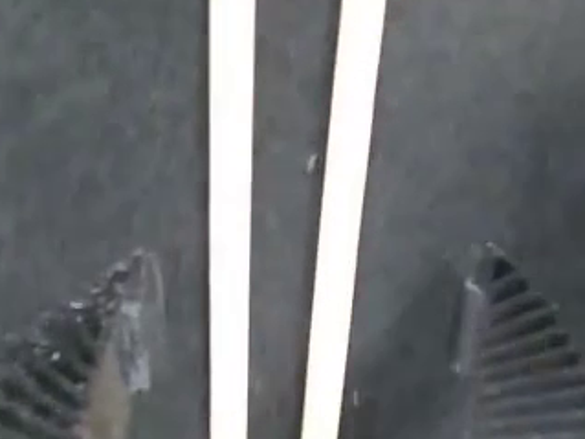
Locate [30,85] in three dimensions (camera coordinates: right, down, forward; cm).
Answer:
(-3.7, -1.9, 11.6)

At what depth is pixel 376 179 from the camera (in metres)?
0.13

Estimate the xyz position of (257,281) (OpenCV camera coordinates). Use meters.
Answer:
(-0.005, 0.010, 0.130)

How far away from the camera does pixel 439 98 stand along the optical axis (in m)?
0.12

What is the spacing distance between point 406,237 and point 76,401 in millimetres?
57

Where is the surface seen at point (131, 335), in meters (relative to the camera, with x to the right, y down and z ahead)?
(-0.022, 0.016, 0.114)

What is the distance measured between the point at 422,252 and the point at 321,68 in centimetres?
3.3

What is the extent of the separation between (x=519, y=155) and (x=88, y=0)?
2.67 inches

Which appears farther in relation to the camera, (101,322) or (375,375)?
(375,375)

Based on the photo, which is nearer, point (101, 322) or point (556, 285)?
point (101, 322)

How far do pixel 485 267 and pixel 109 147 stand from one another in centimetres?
6.0

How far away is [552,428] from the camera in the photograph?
0.311 ft

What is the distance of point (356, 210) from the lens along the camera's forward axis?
0.421 feet

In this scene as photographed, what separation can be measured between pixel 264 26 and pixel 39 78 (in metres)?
0.03

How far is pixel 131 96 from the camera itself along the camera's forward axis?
0.12 m

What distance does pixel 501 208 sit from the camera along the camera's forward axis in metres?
0.13

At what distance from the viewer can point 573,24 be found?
4.85 inches

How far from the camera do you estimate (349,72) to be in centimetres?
12.1

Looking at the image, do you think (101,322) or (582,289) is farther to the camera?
(582,289)

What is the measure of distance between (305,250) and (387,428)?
1.37 inches

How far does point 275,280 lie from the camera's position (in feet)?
0.43
